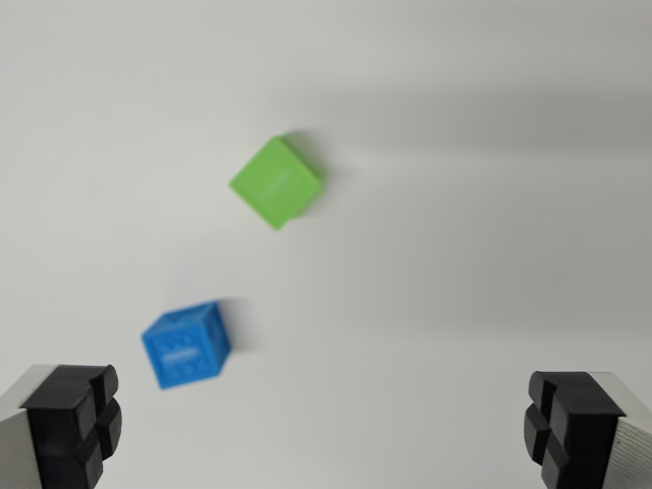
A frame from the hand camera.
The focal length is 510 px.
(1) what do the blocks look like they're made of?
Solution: They look like plastic or a soft rubbery material.
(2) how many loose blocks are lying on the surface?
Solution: There are two loose blocks.
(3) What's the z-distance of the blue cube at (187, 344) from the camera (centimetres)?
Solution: It's about 44.0 cm away.
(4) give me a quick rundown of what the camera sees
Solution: A green block and a blue block sit apart on a plain, pale surface. Black gripper fingertips show at the lower left and lower right corners, with nothing held between them. Soft shadows fall across the surface.
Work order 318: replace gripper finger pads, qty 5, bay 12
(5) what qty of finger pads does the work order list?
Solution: 5 finger pads
